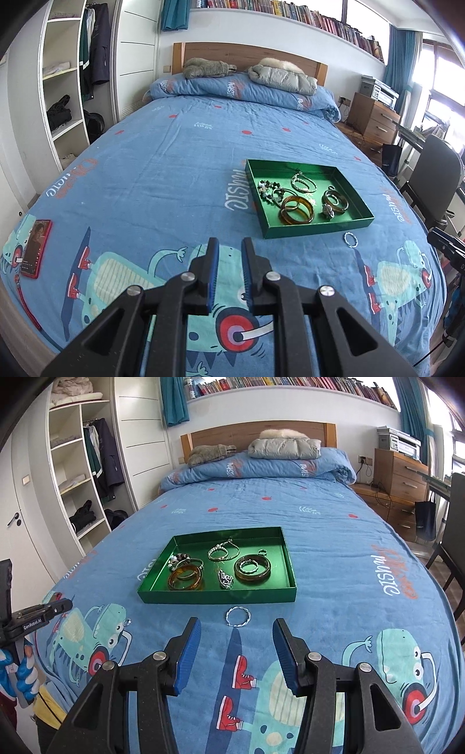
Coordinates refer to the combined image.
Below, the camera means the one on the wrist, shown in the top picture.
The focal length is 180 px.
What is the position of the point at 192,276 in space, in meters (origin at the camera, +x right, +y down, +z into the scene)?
(-0.018, 0.038, 0.076)

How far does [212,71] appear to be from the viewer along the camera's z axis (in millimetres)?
1099

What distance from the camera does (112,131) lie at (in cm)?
66.0

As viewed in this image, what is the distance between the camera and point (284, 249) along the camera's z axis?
29.8 centimetres

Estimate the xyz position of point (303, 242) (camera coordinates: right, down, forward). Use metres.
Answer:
(0.139, 0.089, 0.310)

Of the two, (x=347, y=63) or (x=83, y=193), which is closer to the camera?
(x=83, y=193)

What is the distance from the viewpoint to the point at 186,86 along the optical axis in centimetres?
113.1

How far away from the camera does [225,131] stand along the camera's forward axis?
668 millimetres

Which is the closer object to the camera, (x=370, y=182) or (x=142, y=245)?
(x=142, y=245)

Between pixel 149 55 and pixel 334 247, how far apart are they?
79.68 inches

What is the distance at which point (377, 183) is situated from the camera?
21.50 inches

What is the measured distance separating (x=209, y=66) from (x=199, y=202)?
122.6cm

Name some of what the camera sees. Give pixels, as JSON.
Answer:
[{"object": "red phone", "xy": [36, 249]}, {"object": "silver bangle", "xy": [350, 240]}]

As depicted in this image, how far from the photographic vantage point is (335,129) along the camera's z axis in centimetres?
110.2

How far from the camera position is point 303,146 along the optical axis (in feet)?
2.187

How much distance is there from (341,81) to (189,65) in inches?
62.57

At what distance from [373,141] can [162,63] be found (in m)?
2.426

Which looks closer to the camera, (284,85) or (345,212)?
(345,212)
